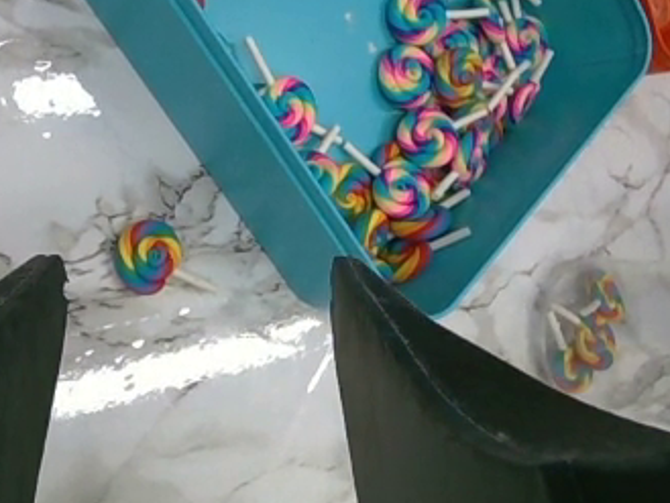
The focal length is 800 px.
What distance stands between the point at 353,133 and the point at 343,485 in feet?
0.475

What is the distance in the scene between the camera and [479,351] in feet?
0.337

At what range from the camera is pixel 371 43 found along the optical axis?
335mm

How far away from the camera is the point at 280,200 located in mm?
272

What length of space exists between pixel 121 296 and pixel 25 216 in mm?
44

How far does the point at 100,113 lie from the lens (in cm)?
26.7

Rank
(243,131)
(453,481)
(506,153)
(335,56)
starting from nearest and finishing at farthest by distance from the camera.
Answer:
(453,481) → (243,131) → (335,56) → (506,153)

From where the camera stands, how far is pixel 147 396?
0.285 metres

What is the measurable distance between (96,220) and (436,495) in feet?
0.700

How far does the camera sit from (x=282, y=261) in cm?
30.7

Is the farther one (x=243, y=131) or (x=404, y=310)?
(x=243, y=131)

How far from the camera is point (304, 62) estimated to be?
1.033ft

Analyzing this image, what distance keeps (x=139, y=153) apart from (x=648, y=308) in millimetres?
230

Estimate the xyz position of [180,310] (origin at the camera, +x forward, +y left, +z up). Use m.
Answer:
(0.291, 0.057, -0.022)

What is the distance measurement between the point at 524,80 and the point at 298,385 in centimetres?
17.4

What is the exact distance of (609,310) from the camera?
384 millimetres

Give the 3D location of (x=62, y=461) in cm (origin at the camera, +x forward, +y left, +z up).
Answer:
(26.8, 9.3, -7.1)

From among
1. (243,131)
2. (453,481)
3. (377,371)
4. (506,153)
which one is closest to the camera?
(453,481)

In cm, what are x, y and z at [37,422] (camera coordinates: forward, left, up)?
(12.4, 4.7, -2.7)

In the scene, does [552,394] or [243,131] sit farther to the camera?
[243,131]

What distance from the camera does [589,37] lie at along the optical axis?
14.71 inches

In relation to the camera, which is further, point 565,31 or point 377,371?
point 565,31

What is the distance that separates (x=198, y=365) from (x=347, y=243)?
0.077m
